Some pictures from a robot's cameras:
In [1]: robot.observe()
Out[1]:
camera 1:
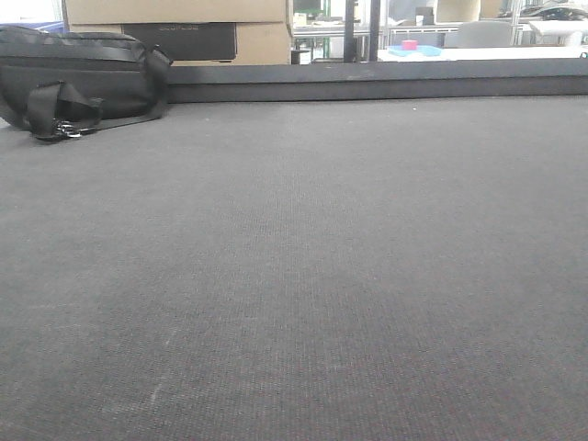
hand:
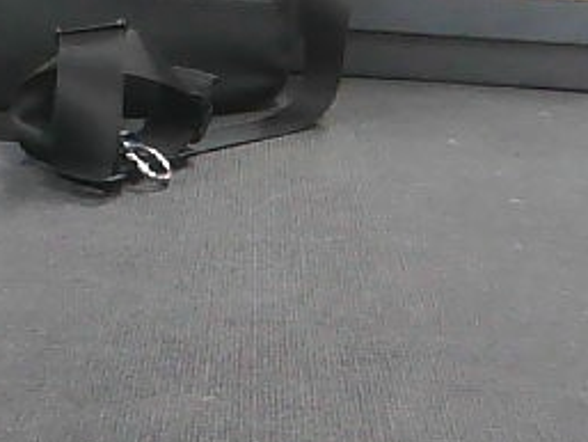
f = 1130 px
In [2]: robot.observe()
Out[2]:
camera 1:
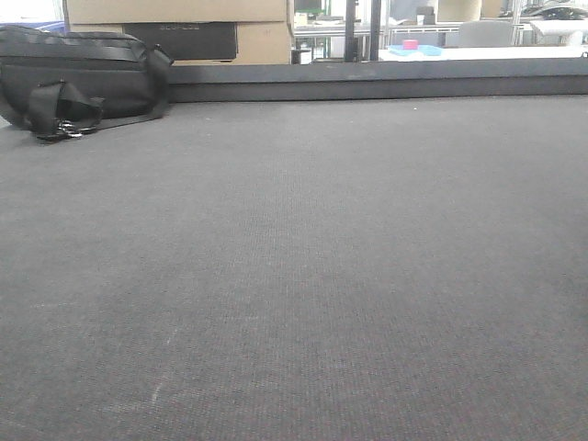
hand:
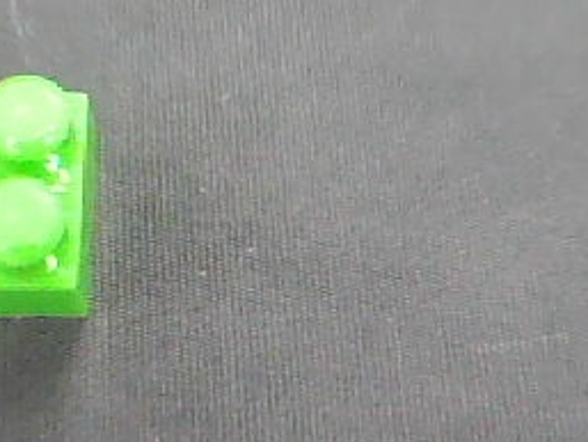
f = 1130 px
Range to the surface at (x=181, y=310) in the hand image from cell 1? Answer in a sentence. The estimated depth of the surface at (x=181, y=310) in the hand image from cell 1 from the camera is 50.7 centimetres.
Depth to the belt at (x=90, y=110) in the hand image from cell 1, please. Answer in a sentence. The distance from the camera to the belt at (x=90, y=110) in the hand image from cell 1 is 61.9 centimetres.
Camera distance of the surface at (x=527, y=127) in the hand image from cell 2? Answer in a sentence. The surface at (x=527, y=127) in the hand image from cell 2 sits 39.0 centimetres from the camera.
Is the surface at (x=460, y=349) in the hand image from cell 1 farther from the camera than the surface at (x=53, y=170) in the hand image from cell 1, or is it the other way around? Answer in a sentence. As for the surface at (x=460, y=349) in the hand image from cell 1 and the surface at (x=53, y=170) in the hand image from cell 1, the farther away is the surface at (x=53, y=170) in the hand image from cell 1.
